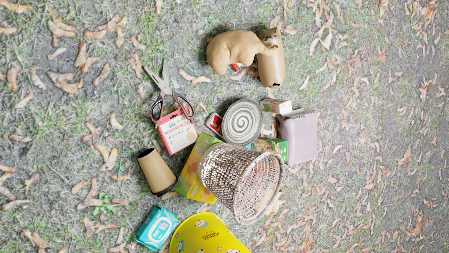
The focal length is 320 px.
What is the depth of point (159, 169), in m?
0.947
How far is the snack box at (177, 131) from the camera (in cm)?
101.9
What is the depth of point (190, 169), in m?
1.032
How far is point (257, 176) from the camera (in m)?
1.052
